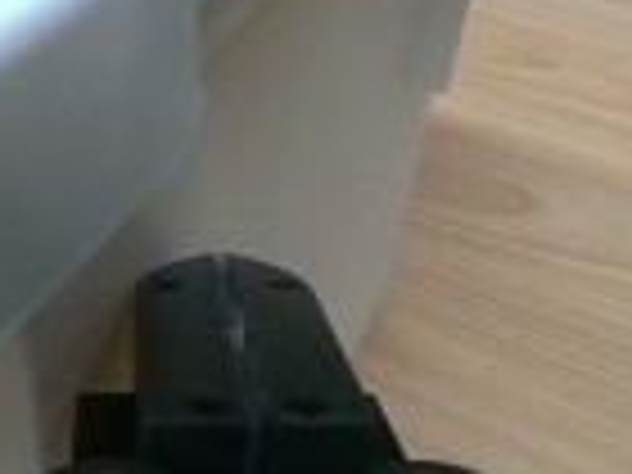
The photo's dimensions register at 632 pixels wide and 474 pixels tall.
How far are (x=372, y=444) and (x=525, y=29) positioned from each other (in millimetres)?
259

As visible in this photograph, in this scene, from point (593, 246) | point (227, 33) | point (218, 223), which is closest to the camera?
point (227, 33)

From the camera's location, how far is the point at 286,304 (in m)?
0.09

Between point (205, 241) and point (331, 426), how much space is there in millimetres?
43

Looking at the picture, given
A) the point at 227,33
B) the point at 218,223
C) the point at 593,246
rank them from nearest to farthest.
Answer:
the point at 227,33 < the point at 218,223 < the point at 593,246

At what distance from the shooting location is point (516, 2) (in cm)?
33.1

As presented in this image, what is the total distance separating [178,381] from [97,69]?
0.086ft

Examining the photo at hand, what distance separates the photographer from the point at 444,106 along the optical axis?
0.28 meters

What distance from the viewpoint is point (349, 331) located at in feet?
0.68

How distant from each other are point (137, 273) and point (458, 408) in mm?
120

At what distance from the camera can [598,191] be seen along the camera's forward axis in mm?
259

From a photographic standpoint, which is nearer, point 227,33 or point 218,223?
point 227,33

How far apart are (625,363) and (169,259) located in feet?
0.46

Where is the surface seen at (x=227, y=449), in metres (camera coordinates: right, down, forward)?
(-0.007, 0.016, 0.076)

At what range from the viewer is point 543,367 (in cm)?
21.4

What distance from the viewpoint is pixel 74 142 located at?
0.232 feet

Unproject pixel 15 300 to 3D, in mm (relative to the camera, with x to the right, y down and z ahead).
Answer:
(-22, 5, 69)

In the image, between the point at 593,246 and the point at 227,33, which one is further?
the point at 593,246

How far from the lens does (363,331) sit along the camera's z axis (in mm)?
216

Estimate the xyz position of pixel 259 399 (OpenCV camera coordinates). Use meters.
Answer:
(-0.005, 0.013, 0.078)

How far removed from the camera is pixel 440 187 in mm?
256
